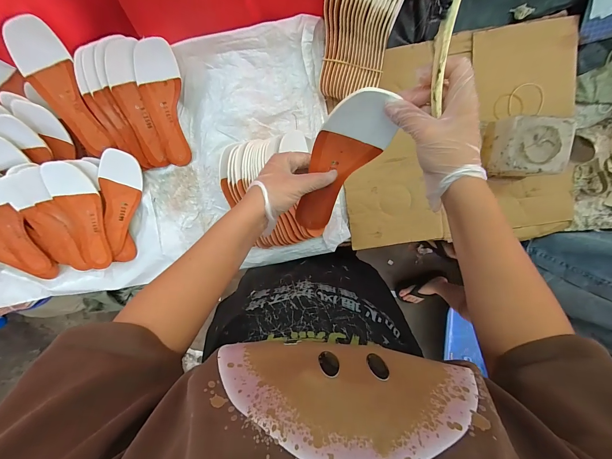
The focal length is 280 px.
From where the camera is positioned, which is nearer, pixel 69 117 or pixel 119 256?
pixel 69 117

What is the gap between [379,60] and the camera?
563 mm

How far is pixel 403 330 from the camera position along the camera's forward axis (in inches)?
24.26

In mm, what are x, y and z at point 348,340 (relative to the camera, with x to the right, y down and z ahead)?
(48, 124, 316)

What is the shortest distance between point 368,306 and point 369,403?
0.235 metres

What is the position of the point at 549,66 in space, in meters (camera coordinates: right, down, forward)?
(0.521, -0.349, 0.602)

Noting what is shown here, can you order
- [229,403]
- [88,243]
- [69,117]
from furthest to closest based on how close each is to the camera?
[88,243] > [69,117] > [229,403]

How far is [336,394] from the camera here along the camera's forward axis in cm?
19.8

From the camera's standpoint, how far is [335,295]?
423mm

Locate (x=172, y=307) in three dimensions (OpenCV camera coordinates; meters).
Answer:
(-0.149, 0.087, 0.314)

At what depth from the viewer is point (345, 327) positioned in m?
0.335

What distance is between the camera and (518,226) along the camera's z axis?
2.197 feet

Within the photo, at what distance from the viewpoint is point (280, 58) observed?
0.598 m

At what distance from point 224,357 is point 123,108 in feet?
1.896

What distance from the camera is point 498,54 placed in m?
0.590

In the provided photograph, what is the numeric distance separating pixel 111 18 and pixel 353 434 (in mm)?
757

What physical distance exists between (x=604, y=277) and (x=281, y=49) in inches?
31.71

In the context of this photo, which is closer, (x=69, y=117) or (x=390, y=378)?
(x=390, y=378)

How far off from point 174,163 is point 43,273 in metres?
0.427

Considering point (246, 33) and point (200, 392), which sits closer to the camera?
point (200, 392)

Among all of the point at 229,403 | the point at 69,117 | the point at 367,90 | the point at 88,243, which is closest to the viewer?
the point at 229,403

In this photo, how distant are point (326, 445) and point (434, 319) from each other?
138.0 cm

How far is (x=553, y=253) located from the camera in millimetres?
675
